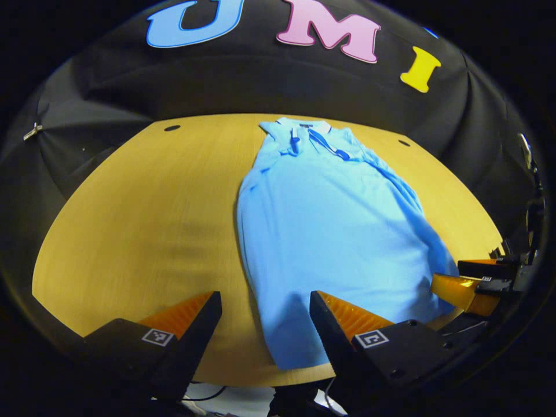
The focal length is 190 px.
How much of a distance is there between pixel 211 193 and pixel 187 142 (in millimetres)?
232

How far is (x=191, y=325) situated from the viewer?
8.0cm

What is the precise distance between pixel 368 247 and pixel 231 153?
0.299 meters

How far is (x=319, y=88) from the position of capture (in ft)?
1.591

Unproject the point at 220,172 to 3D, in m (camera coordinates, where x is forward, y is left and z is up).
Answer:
(0.294, 0.095, 0.068)

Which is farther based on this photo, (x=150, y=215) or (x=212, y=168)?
(x=212, y=168)

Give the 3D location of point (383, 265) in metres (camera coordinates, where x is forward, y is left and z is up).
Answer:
(0.184, -0.124, -0.075)

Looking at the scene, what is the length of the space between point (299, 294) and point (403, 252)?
0.493ft

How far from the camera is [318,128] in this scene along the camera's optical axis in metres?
0.491

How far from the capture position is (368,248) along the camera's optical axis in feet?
0.662

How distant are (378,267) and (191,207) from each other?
0.813 feet

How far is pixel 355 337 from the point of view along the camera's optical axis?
6.7 centimetres

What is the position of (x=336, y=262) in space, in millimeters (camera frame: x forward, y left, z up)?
(186, -63, -65)

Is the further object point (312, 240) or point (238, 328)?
point (312, 240)

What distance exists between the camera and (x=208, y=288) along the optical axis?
0.506 feet

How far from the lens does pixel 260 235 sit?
20.2cm

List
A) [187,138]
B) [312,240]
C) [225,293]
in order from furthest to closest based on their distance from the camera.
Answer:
[187,138] > [312,240] > [225,293]

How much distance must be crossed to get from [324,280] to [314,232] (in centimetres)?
6.6

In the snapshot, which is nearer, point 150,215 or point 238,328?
point 238,328

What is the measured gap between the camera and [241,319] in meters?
0.136

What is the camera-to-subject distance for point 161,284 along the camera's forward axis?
147mm

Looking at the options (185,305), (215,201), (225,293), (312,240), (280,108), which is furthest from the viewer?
(280,108)

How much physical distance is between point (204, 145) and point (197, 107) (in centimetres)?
29.9
